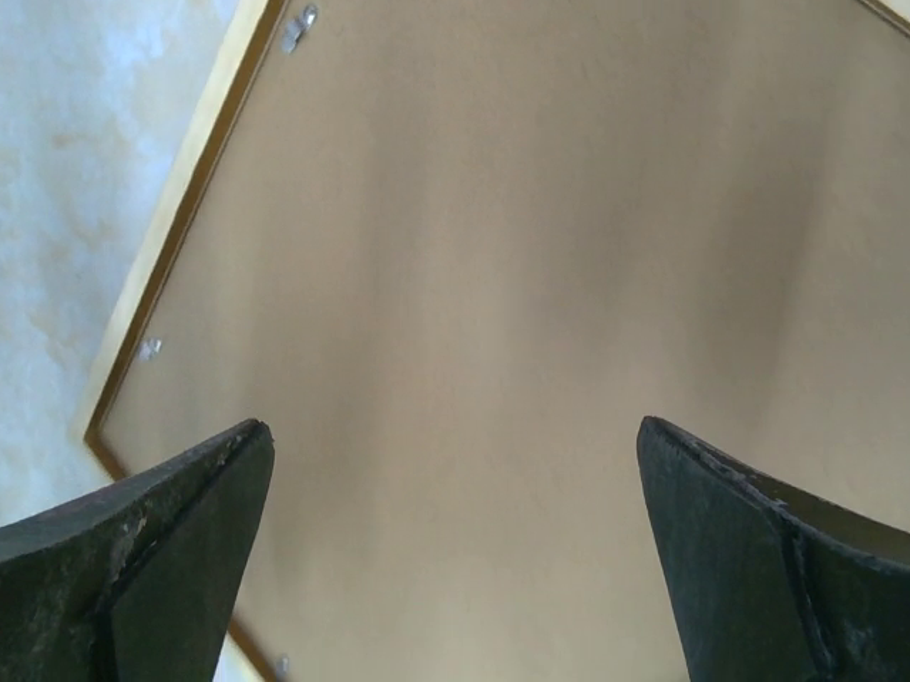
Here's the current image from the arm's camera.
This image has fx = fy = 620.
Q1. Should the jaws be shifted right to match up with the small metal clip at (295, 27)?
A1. No

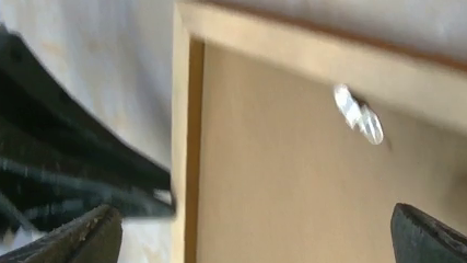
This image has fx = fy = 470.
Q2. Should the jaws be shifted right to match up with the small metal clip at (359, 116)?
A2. Yes

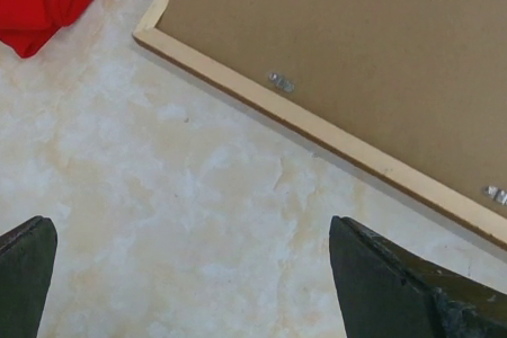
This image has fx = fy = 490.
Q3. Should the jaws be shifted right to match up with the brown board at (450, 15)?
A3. Yes

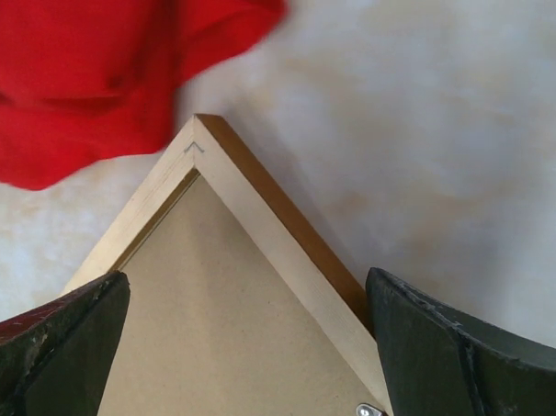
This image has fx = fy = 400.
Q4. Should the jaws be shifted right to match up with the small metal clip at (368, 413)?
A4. Yes

